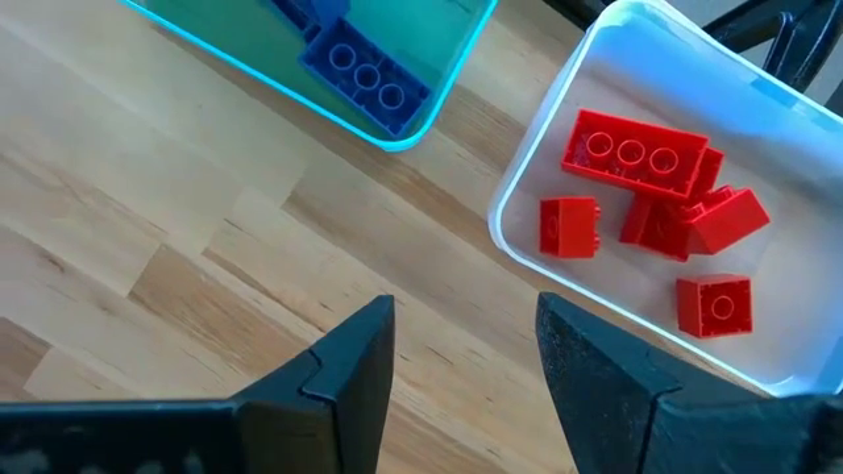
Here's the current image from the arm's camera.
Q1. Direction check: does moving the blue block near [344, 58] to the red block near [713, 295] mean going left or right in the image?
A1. right

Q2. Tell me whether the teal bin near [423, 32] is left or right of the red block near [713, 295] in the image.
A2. left

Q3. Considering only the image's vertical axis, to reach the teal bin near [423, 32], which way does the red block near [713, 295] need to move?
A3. up

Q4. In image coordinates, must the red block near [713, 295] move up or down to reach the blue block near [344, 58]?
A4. up

